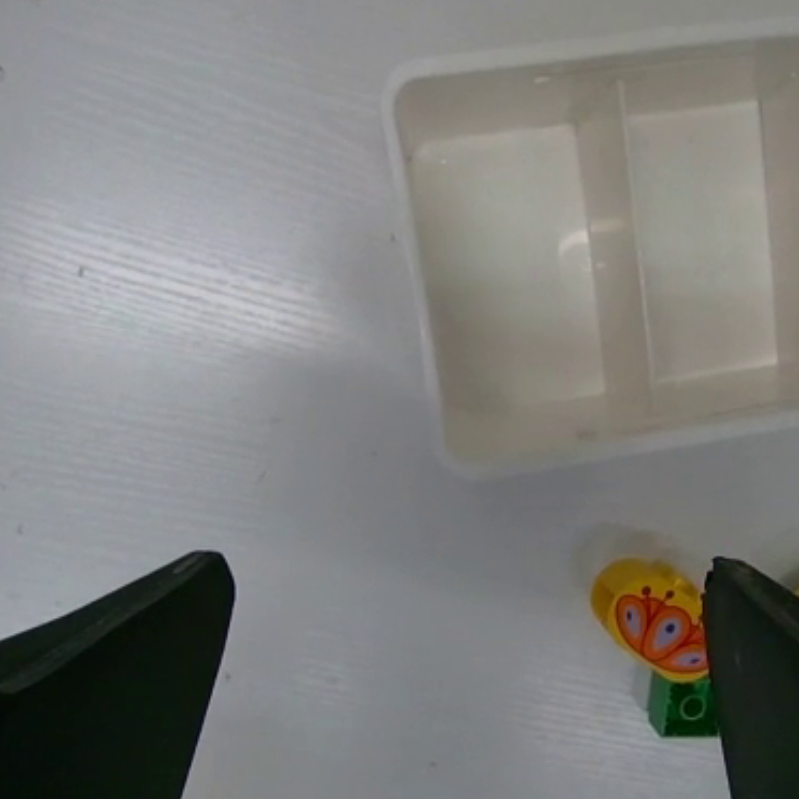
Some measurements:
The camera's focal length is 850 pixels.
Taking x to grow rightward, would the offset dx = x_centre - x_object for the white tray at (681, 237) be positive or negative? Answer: Negative.
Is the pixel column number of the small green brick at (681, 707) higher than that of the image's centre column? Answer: Yes.
